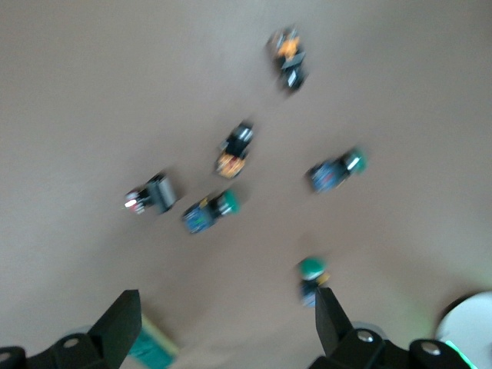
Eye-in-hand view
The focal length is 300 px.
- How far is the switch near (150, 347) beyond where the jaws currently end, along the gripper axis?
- Approx. 0.300 metres.
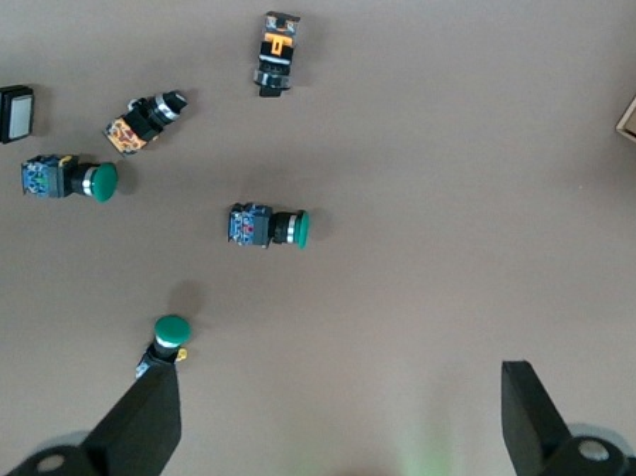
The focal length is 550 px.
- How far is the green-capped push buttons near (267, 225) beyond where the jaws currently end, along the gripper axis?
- Approx. 0.384 metres.
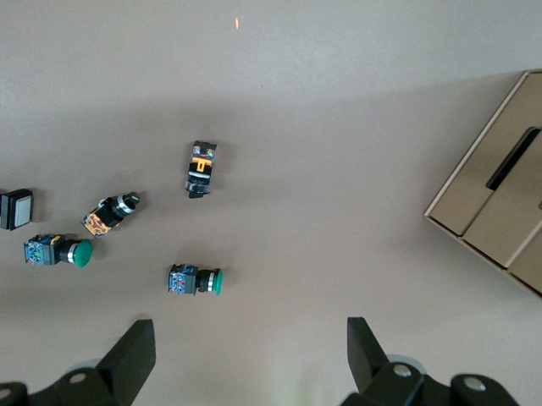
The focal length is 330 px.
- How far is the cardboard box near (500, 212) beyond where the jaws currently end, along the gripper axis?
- Approx. 0.227 metres.
